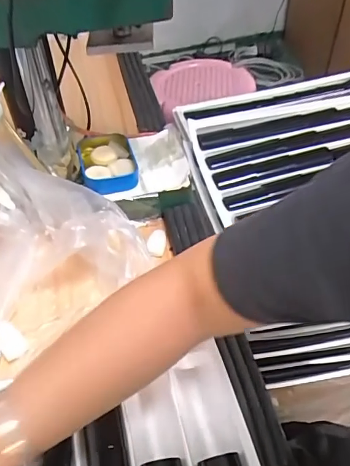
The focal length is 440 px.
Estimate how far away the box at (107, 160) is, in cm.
54.9
